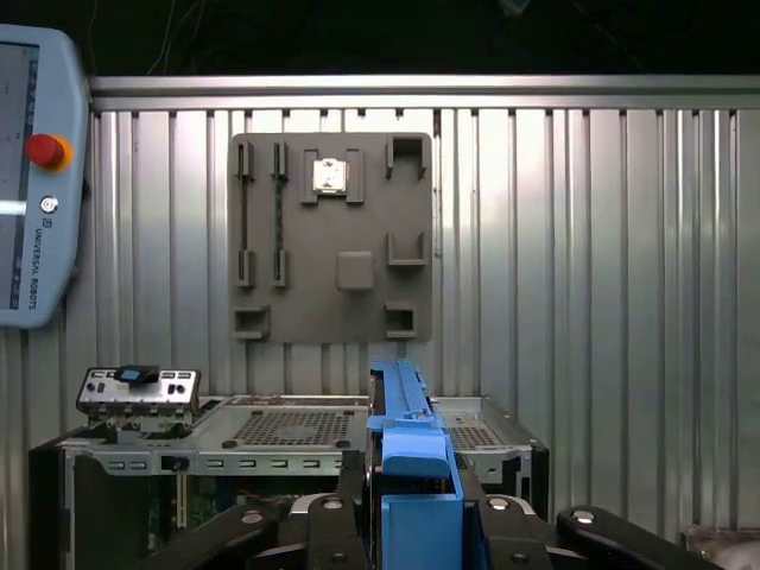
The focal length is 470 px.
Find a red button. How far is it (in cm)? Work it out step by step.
Position in the image: (45, 151)
Edges: (45, 134), (45, 168)
Span in pixels = 168 - 134 = 34 px
Physical span ≈ 3.1 cm
Depth = focal length × physical span / span in pixels = 470 × 3.1 / 34 = 42.9 cm
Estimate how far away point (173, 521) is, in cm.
46.9
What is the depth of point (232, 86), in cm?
49.3
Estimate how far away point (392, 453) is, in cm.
12.4
